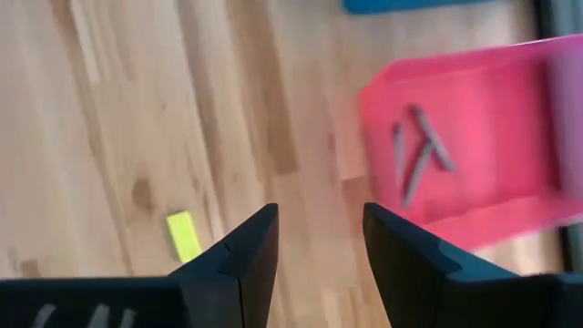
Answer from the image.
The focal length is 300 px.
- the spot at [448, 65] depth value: 33.4 cm
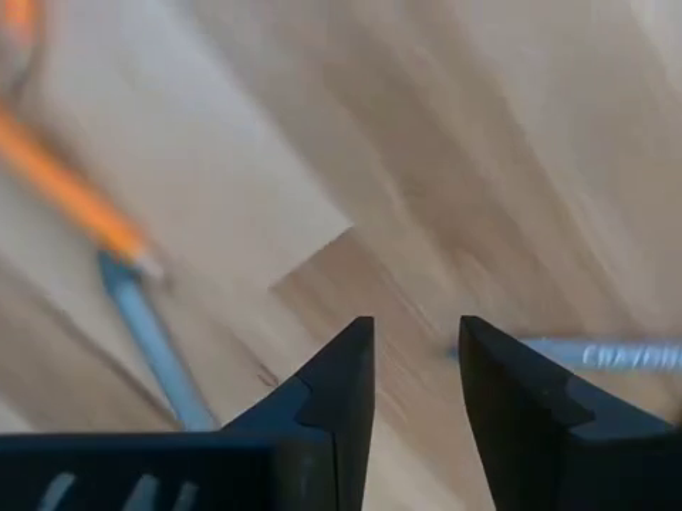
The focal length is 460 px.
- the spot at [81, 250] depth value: 13.8 cm
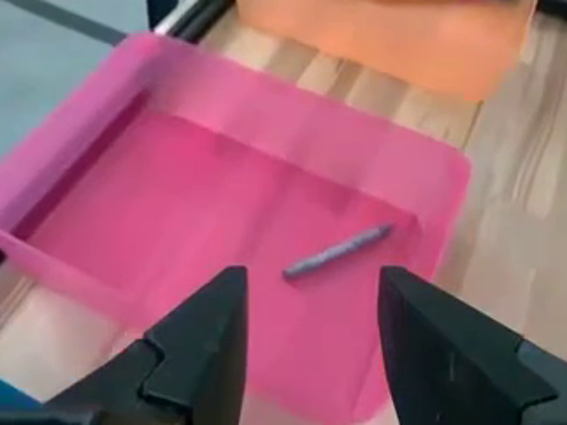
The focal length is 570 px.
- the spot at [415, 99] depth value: 48.9 cm
